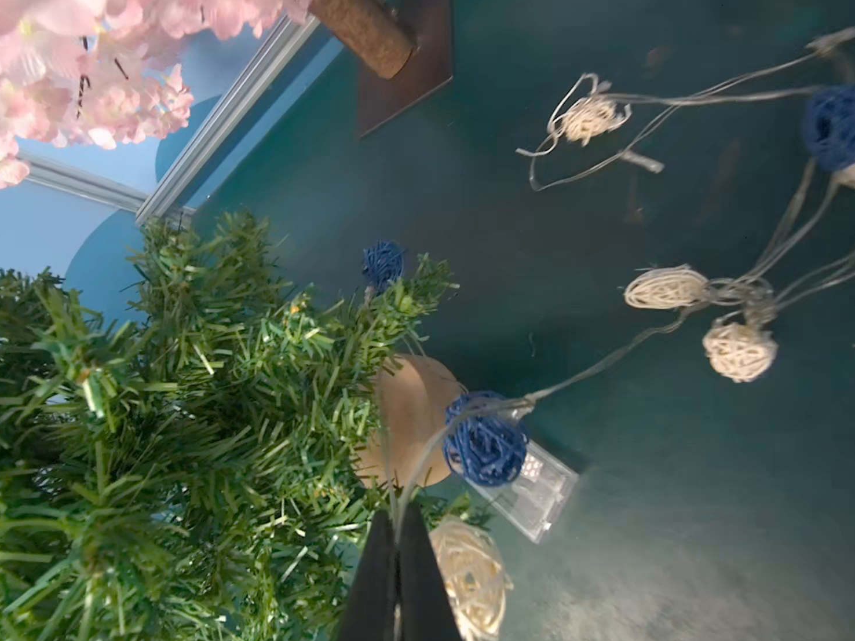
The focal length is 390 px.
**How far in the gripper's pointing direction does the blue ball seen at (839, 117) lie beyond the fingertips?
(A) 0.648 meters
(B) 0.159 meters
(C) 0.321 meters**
(B) 0.159 meters

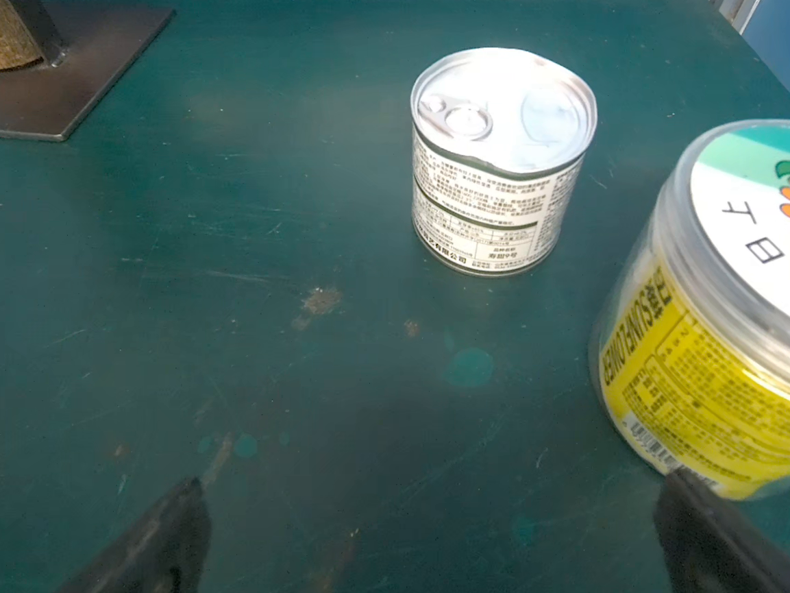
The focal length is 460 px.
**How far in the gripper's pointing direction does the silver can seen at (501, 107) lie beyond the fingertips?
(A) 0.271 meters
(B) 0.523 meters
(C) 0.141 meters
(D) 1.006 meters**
(C) 0.141 meters

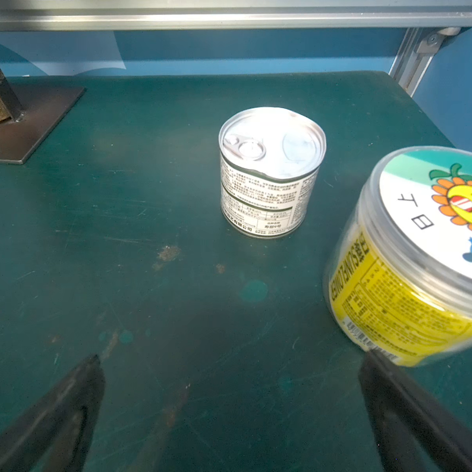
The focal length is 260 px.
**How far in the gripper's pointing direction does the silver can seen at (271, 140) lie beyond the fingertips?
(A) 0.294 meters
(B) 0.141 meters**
(B) 0.141 meters

